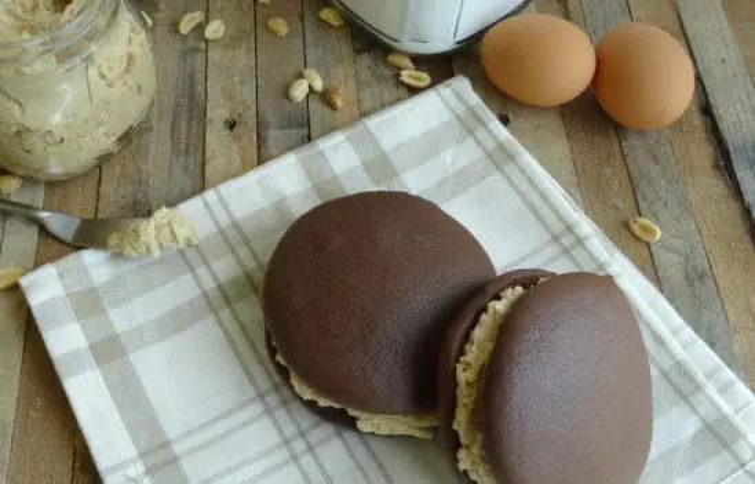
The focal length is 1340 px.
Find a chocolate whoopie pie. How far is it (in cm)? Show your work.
Position in the image: (369, 305)
Edges: (347, 415), (394, 192)
Apparent size = sqrt((394 - 347)^2 + (415 - 192)^2) = 228 px
True size: about 9.0 cm
Depth = focal length * true size / apparent size = 1340 * 9.0 / 228 = 52.9 cm
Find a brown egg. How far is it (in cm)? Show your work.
Position in the image: (538, 59)
Edges: (481, 47), (594, 71)
Apparent size = sqrt((594 - 481)^2 + (71 - 47)^2) = 116 px
True size: about 5.4 cm
Depth = focal length * true size / apparent size = 1340 * 5.4 / 116 = 62.4 cm
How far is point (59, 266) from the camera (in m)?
0.577
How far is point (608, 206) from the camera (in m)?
0.626
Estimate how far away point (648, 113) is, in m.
0.622
